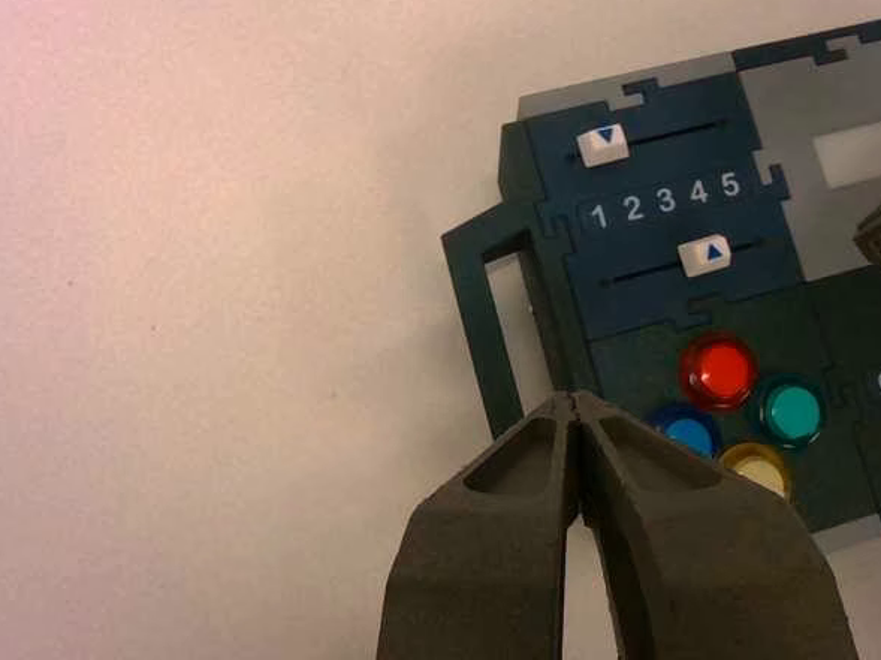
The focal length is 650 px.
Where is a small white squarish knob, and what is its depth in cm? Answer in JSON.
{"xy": [705, 255], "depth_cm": 26.3}
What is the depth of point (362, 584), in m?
0.328
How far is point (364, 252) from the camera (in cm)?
35.2
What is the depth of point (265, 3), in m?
0.369
